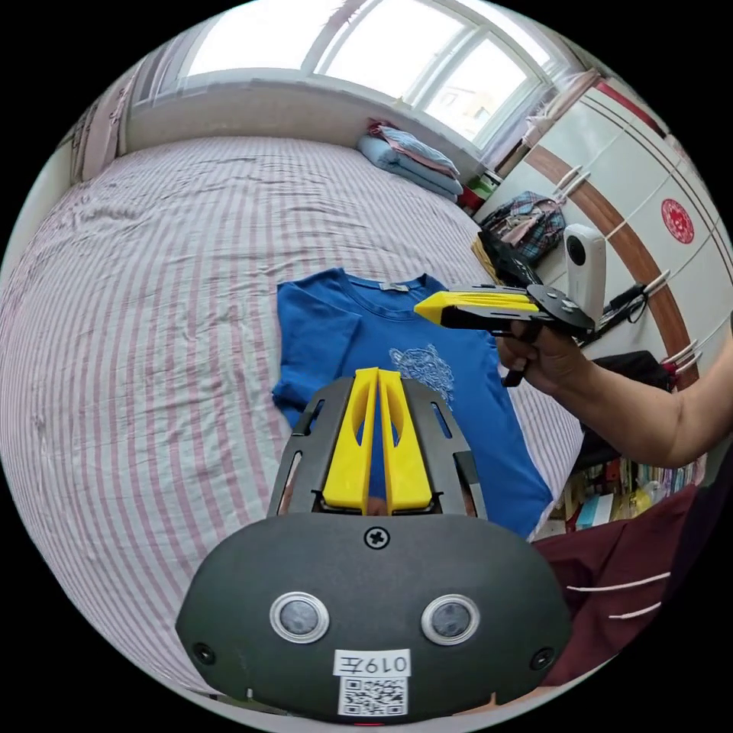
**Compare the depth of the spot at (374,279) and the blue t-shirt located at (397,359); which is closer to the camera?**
the blue t-shirt located at (397,359)

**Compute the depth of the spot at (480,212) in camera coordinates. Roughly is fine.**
74in

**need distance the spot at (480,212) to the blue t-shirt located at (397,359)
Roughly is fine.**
102in

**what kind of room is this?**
A bedroom

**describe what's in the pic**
A fisheye view of a blue t-shirt lying on a striped bed, with a yellow-tipped gripper in front and a person's hand holding a second one on the right.

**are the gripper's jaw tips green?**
No, they're yellow

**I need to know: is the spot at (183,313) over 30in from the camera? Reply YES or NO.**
NO

